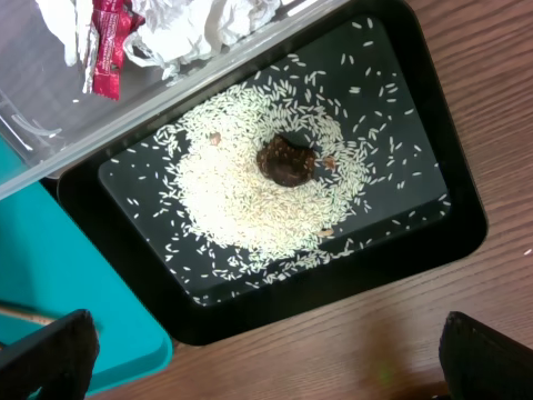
Prompt: What up/down adjustment of the end effector, in its own frame, centers it on the red-and-white wrapper at <110, 17> in metres? Round it.
Response: 0.08m up

Prompt: How far should you strafe to line up with the black tray at <404, 255> in metres? Round it.
Response: 0.11m to the right

Prompt: Relative to the gripper, how far over to the left or right is the red-and-white wrapper at <110, 17> in metres? Round it.
Response: 0.09m to the left

